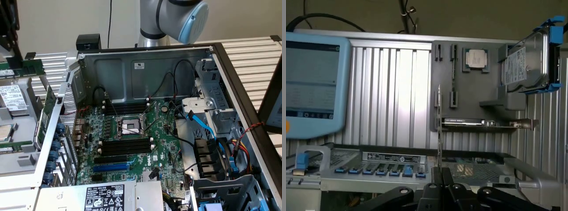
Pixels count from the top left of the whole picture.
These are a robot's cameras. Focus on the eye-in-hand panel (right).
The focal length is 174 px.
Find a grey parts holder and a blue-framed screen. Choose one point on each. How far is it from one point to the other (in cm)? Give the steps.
Grey parts holder: at (471, 88), depth: about 41.2 cm
Blue-framed screen: at (312, 84), depth: about 37.5 cm
Gap in the image plane: about 35.5 cm
Depth gap = 41.2 - 37.5 = 3.7 cm
Straight-line distance = sqrt(gap in the image plane^2 + depth gap^2) = sqrt(35.5^2 + 3.7^2) = 35.7 cm
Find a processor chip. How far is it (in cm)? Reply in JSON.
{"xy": [476, 58], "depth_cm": 40.1}
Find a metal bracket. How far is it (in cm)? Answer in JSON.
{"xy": [484, 123], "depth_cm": 33.5}
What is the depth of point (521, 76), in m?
0.33
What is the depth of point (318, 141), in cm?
39.9
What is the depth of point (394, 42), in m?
0.42
